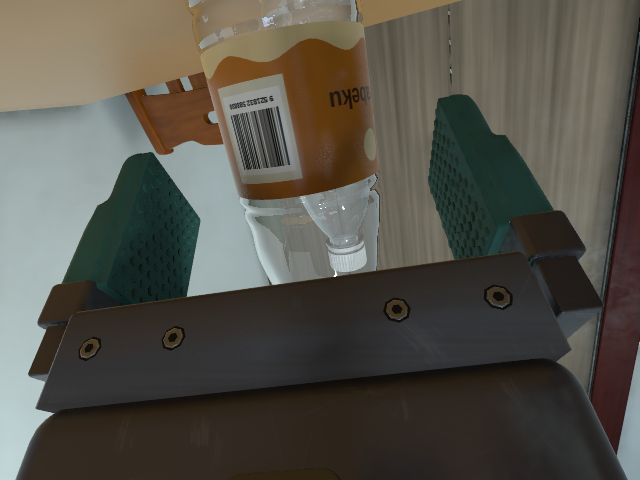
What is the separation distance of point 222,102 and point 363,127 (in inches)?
1.99

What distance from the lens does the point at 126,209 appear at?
103 millimetres

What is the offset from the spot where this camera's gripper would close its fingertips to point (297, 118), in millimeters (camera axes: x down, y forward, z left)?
(-13, -15, 0)

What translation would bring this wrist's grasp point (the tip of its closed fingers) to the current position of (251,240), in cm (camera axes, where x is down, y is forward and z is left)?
(2.9, 125.2, 26.5)

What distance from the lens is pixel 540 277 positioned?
0.232 feet

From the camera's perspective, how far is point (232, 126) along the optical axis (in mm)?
122

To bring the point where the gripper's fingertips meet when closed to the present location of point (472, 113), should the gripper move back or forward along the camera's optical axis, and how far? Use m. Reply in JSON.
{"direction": "back", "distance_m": 0.028}

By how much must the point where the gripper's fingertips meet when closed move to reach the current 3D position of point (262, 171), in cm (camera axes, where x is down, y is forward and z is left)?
(0.2, -0.5, 1.3)

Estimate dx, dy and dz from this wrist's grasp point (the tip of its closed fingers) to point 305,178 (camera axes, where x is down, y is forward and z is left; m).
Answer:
(0.005, -0.008, -0.002)

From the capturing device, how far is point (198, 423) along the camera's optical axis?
0.057 m

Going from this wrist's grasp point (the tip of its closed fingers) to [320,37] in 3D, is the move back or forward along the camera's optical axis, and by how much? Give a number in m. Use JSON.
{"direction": "back", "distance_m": 0.021}

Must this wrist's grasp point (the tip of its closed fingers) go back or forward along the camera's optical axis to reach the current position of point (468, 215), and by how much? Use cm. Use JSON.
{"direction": "back", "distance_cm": 3.3}

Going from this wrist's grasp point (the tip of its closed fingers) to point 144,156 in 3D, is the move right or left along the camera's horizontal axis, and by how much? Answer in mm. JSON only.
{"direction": "left", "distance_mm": 52}

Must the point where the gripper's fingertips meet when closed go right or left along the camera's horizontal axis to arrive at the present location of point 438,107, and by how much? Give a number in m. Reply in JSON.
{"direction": "right", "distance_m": 0.044}

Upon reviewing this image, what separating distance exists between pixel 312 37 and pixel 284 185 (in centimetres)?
4.7

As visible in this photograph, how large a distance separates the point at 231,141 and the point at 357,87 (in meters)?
0.049

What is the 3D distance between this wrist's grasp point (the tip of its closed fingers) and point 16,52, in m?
0.354

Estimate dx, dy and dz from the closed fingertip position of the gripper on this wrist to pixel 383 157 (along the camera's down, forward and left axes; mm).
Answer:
(-229, 946, -204)

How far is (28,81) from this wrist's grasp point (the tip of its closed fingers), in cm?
51.1

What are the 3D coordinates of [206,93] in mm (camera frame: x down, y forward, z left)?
(-311, 737, 241)
